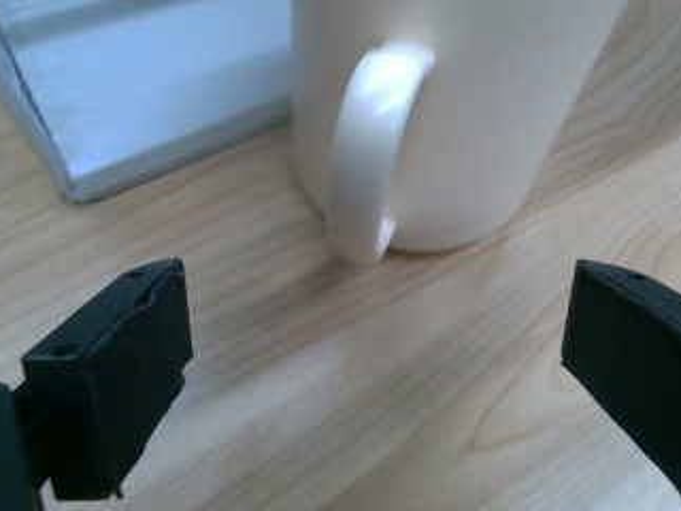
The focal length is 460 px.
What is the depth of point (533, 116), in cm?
11.6
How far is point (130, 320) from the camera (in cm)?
7.2
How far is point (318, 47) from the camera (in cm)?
11.8
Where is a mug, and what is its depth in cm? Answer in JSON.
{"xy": [437, 86], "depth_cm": 10.5}
